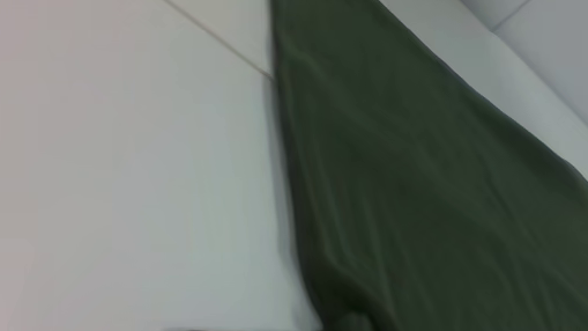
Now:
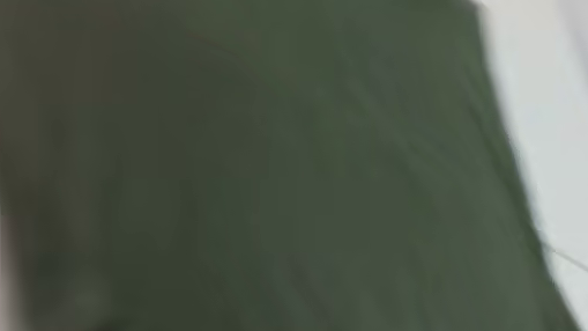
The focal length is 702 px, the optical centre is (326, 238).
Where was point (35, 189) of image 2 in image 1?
[361, 256]
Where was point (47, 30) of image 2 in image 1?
[342, 161]
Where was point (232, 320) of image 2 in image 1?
out of view
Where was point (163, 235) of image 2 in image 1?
[434, 306]
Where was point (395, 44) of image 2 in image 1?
[540, 207]
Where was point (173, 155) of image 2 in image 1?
[427, 254]
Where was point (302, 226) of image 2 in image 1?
[516, 324]
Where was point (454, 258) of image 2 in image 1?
out of view
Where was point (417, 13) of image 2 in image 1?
[549, 187]
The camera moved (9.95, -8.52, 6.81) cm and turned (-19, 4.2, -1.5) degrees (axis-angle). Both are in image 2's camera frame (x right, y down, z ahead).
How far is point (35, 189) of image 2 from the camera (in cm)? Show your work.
Match in image 1: (361, 256)
Lens distortion: small
Without the rotation = (361, 256) rotated by (19, -4.2, 1.5) degrees = (312, 17)
Shift in x = 312 - 35 = 277 px
Pixels from centre = 312 - 326 = -14 px
Depth = (focal length * move right - pixels from centre * move ahead) / shift = (702 * 9.95 - (-14) * 6.81) / 277 = (6984.9 - (-95.34)) / 277 = 7080.24 / 277 = 25.6 cm
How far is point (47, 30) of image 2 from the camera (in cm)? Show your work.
Match in image 1: (342, 161)
Lens distortion: small
Without the rotation = (342, 161) rotated by (19, -4.2, 1.5) degrees = (295, -94)
Shift in x = 295 - 47 = 248 px
Pixels from centre = 295 - 326 = -31 px
Depth = (focal length * move right - pixels from centre * move ahead) / shift = (702 * 9.95 - (-31) * 6.81) / 248 = (6984.9 - (-211.11)) / 248 = 7196.01 / 248 = 29.0 cm
